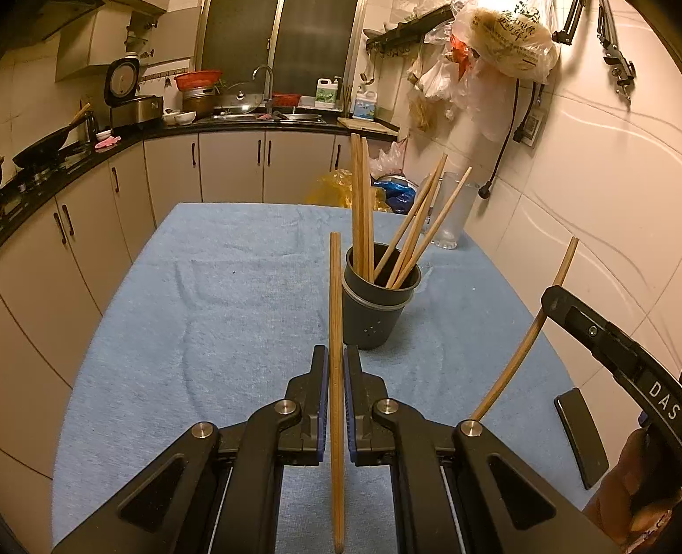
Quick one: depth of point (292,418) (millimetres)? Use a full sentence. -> In this image, the depth of point (292,418) is roughly 73 mm.
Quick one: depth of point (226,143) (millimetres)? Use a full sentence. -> In this image, the depth of point (226,143) is roughly 1196 mm.
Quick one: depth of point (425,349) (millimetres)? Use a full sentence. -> In this image, the depth of point (425,349) is roughly 325 mm.
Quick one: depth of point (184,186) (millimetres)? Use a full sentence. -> In this image, the depth of point (184,186) is roughly 1286 mm.
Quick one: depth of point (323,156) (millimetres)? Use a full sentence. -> In this image, the depth of point (323,156) is roughly 1343 mm.
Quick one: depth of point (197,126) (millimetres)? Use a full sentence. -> In this image, the depth of point (197,126) is roughly 1102 mm.
